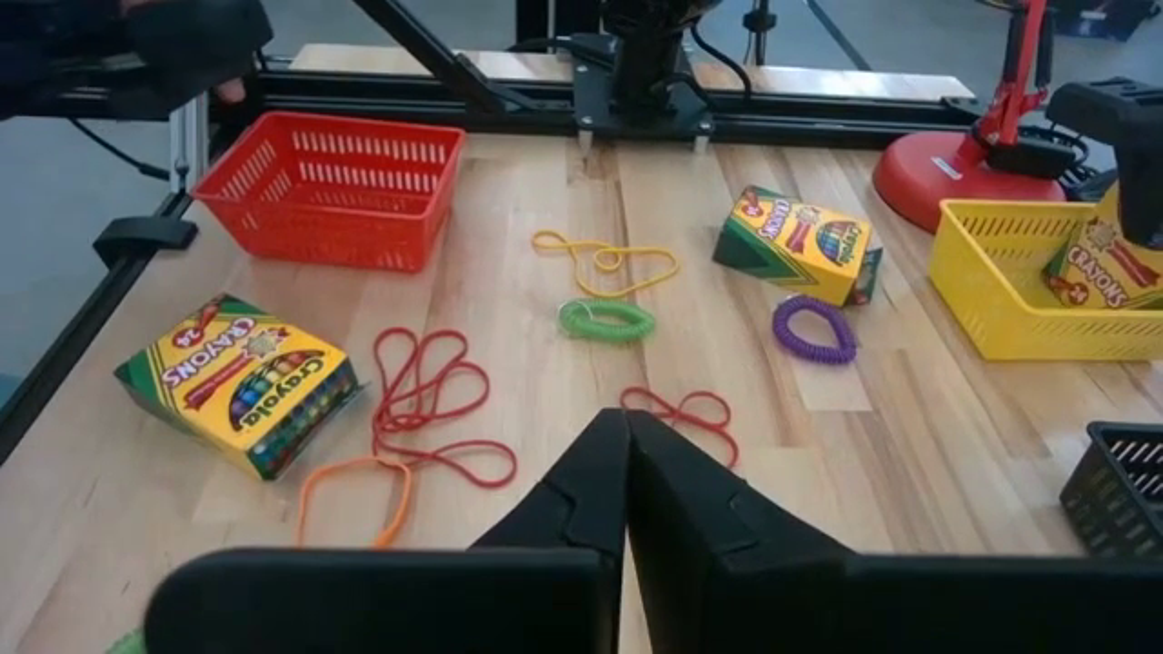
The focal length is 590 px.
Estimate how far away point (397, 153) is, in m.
0.448
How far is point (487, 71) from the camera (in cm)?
62.0
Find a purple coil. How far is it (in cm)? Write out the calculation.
Location: (838, 355)
Endpoints: (773, 316), (856, 344)
Apparent span = sqrt((856 - 773)^2 + (344 - 316)^2) = 88 px
Physical span ≈ 5.6 cm
Distance from the camera = focal length * physical span / apparent span = 590 * 5.6 / 88 = 37.5 cm
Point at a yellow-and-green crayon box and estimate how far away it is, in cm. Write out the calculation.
Location: (793, 244)
Endpoints: (726, 222), (876, 272)
Apparent span = sqrt((876 - 726)^2 + (272 - 222)^2) = 158 px
Physical span ≈ 11.6 cm
Distance from the camera = focal length * physical span / apparent span = 590 * 11.6 / 158 = 43.3 cm
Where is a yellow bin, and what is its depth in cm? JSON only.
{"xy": [1000, 242], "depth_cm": 43.0}
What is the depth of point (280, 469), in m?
0.299
